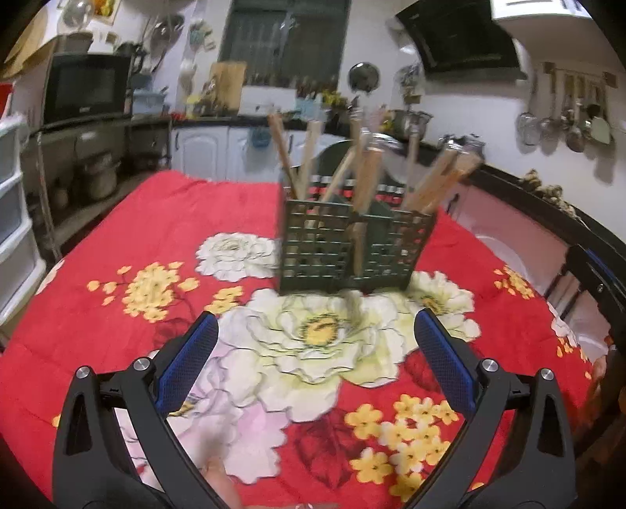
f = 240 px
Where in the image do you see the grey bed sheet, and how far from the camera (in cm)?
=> no grey bed sheet in view
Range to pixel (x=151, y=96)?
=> 100 centimetres
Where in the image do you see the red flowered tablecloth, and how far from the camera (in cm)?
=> (x=156, y=243), 29 centimetres
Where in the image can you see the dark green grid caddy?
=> (x=354, y=244)
